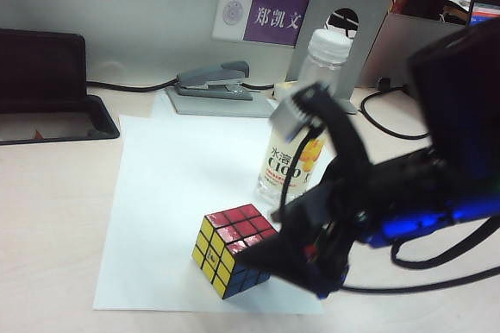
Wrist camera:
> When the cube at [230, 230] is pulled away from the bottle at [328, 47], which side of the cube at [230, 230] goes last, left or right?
right
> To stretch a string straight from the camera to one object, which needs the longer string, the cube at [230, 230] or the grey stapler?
the grey stapler
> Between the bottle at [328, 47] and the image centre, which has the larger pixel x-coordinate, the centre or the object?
the object
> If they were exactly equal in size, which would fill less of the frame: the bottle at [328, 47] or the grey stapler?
the grey stapler
